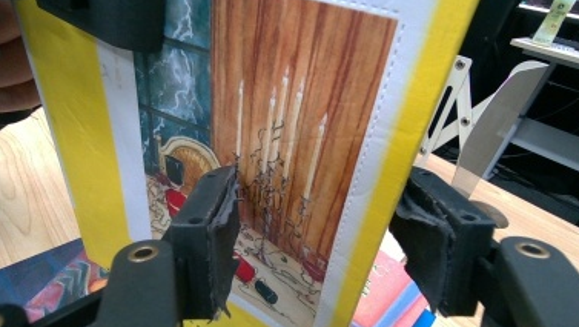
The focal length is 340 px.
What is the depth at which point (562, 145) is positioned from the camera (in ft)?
5.301

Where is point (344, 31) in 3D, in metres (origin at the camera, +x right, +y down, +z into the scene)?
(0.011, -0.026, 0.065)

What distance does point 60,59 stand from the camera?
12.5 centimetres

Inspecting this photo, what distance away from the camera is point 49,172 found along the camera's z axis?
1.017ft

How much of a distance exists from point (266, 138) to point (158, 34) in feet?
0.156

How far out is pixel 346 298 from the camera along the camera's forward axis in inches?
3.65

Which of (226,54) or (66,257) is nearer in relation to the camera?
(226,54)

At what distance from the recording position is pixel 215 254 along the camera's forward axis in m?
0.068

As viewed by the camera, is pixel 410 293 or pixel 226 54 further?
pixel 410 293

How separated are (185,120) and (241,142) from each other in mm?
27

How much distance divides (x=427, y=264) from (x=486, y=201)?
40.1 centimetres

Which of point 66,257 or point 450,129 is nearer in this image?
point 66,257

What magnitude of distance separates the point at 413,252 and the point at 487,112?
195 millimetres

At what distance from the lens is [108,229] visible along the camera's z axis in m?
0.165

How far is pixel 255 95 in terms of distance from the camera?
9.1 centimetres

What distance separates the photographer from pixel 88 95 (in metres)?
0.120

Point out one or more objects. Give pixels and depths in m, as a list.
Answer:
- pictured cover (269, 149): 0.090 m

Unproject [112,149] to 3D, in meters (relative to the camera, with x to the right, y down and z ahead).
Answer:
(-0.067, -0.005, 0.126)
